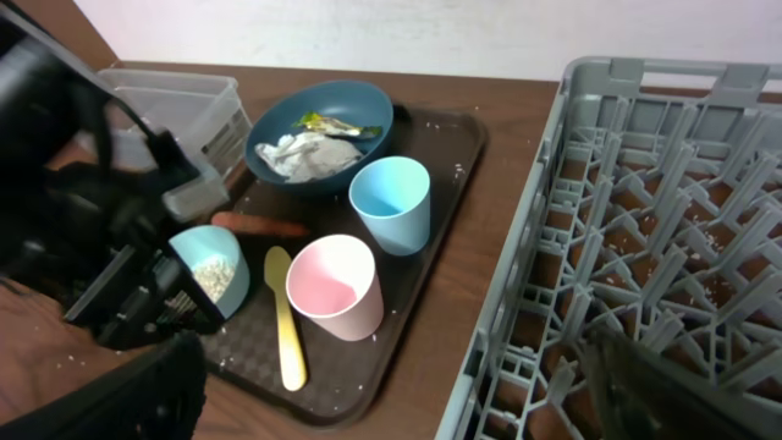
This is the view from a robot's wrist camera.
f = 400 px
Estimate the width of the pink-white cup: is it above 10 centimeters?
No
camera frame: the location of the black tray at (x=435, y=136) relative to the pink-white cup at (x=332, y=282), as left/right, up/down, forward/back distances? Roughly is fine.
Right by 11 centimeters, up by 17 centimeters and forward by 16 centimeters
